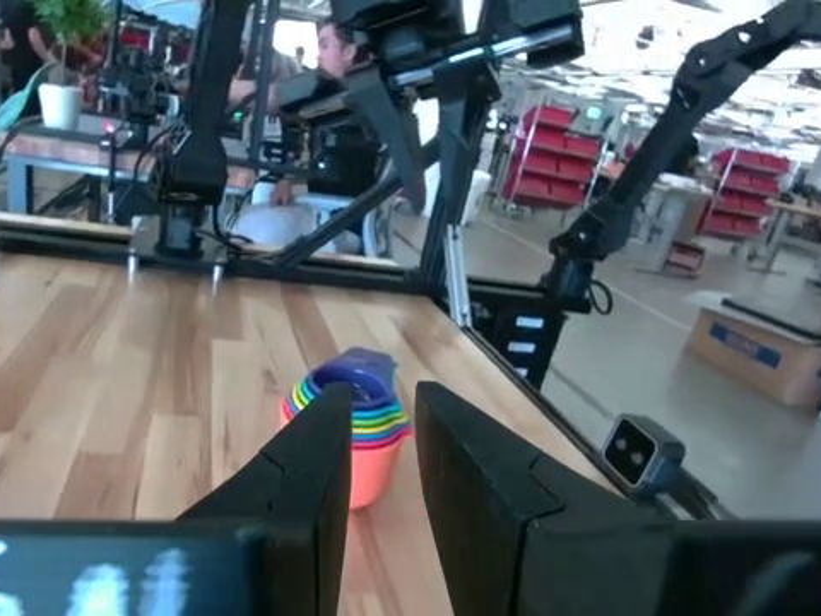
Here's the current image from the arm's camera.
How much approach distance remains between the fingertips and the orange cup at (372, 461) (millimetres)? Something like 190 millimetres.
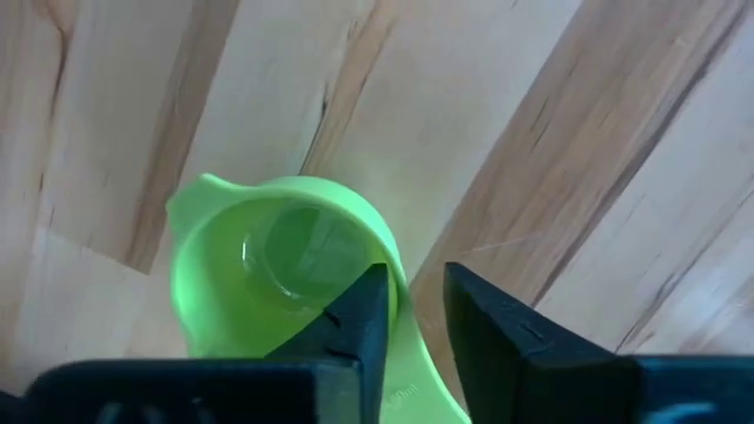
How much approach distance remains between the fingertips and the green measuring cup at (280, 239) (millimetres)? Something like 21 millimetres.
